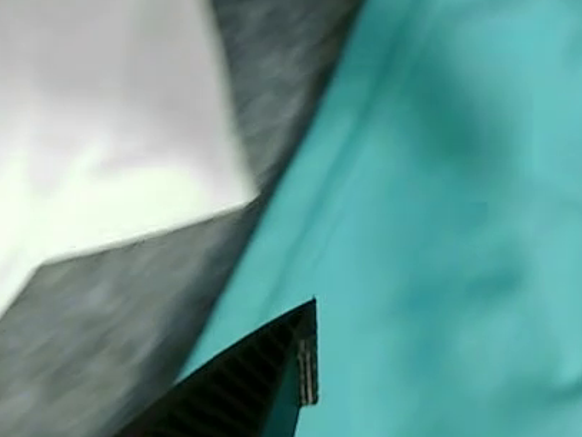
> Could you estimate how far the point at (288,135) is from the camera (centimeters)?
It's about 15.5 cm away.
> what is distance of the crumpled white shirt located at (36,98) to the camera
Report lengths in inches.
Somewhere near 5.5 in.
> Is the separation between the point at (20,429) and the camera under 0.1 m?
nope
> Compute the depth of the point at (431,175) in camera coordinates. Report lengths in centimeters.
15.8 cm.
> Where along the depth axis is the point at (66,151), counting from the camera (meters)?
Roughly 0.143 m.
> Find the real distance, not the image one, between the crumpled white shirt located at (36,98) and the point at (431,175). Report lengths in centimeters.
Straight line: 9.0 cm.
